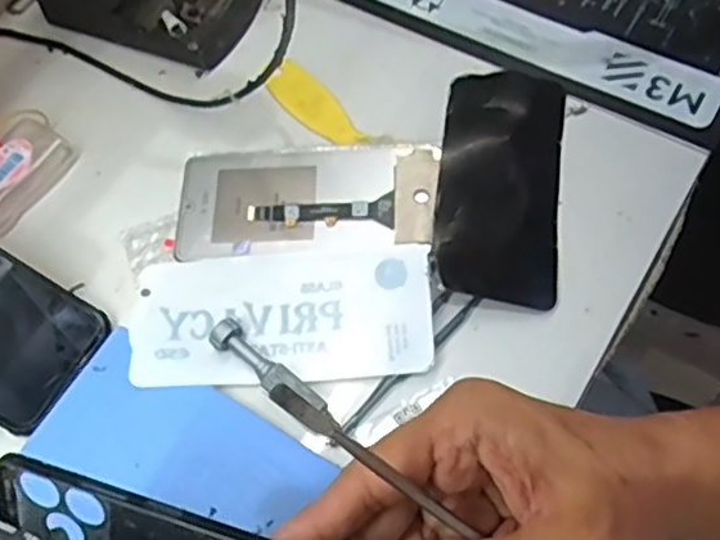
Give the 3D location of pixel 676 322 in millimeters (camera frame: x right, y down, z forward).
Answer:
(513, 84, 1213)

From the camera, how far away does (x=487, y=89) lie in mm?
483

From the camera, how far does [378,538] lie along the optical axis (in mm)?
281

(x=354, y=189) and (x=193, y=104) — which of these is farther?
(x=193, y=104)

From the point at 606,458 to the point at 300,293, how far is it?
8.44 inches

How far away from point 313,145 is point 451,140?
3.40 inches

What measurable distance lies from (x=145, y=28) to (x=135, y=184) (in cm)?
12.6

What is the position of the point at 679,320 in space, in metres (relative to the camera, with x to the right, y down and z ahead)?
(0.517, 0.082, 1.212)

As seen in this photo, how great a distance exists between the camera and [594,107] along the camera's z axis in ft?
1.563

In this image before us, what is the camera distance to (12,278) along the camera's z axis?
1.388 feet

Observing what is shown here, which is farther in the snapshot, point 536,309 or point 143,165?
point 143,165

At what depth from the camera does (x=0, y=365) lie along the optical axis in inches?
16.22

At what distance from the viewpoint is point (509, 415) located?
26.2 centimetres

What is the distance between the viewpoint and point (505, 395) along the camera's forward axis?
271mm

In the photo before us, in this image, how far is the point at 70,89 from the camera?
20.83 inches

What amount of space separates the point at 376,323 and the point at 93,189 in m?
0.208

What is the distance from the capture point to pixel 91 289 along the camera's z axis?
0.451m

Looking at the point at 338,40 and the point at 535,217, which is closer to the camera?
the point at 535,217

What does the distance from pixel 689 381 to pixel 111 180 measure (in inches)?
38.52

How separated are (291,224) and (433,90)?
0.136 metres

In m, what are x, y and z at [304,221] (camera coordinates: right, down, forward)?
(-0.033, -0.028, 0.445)
